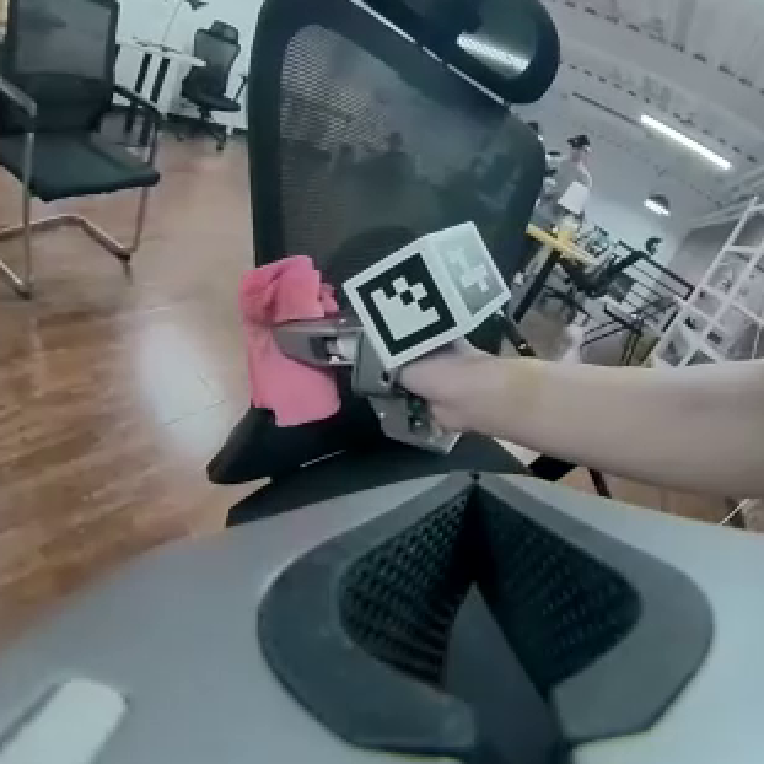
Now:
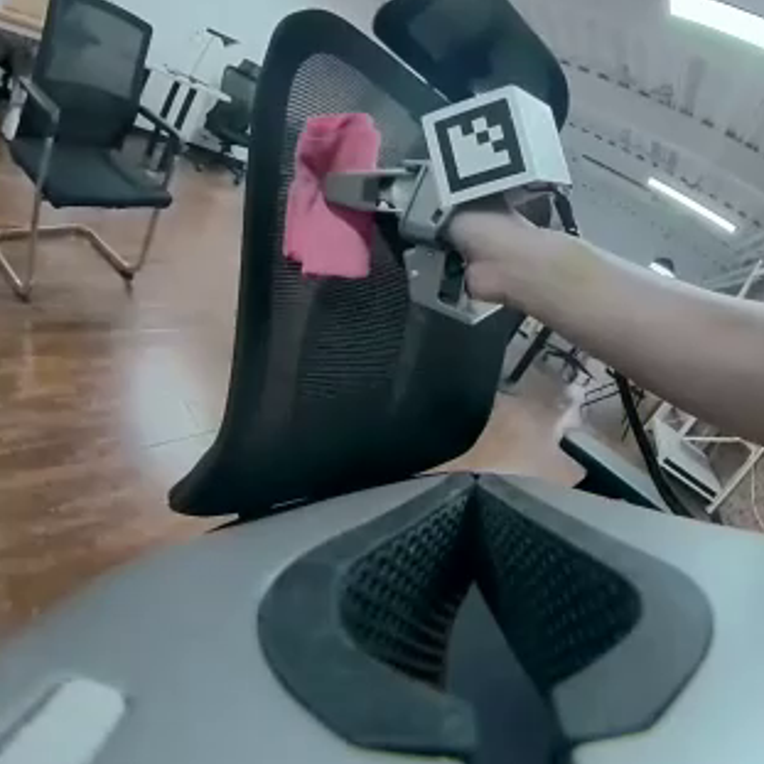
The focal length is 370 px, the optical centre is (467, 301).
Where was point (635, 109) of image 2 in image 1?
[624, 44]
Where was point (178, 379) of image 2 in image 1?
[188, 353]
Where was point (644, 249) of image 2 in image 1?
[638, 189]
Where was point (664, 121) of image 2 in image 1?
[655, 56]
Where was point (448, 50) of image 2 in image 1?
[436, 7]
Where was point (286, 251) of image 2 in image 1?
moved
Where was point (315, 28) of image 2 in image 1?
[302, 0]
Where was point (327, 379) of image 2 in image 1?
hidden
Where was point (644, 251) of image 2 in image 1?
[639, 190]
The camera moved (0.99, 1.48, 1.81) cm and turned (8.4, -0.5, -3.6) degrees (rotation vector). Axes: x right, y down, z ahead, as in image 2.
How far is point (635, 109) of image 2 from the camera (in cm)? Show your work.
In image 1: (624, 44)
Lens distortion: too large to triangulate
Depth by eye ≈ 344.5 cm
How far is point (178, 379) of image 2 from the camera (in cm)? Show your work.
In image 1: (188, 353)
Lens distortion: too large to triangulate
Depth by eye ≈ 101.6 cm
